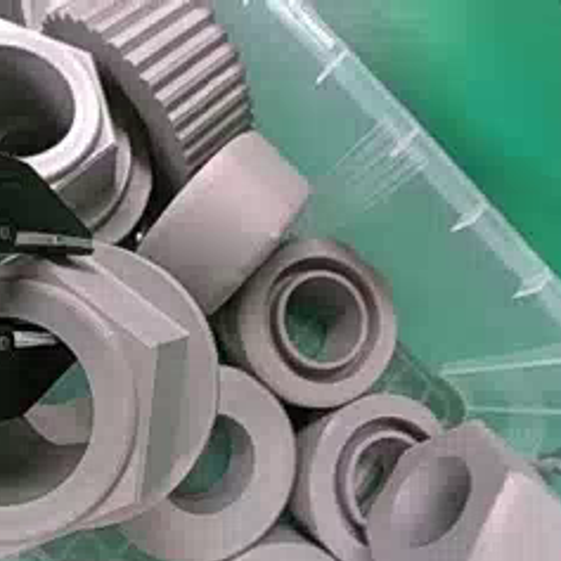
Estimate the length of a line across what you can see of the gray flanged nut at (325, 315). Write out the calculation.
Physical size ≈ 9.3 cm
Edges: (265, 383), (368, 268)
Apparent size = √((368 − 265)² + (383 − 268)²) = 154 px
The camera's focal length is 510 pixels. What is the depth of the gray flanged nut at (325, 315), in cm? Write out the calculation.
Depth = focal length × physical size / apparent size = 510 × 9.3 / 154 = 30.8 cm
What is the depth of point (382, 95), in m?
0.23
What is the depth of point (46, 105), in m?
0.24
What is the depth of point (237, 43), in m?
0.25
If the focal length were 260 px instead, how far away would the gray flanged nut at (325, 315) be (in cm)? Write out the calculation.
Depth = focal length × physical size / apparent size = 260 × 9.3 / 154 = 15.7 cm
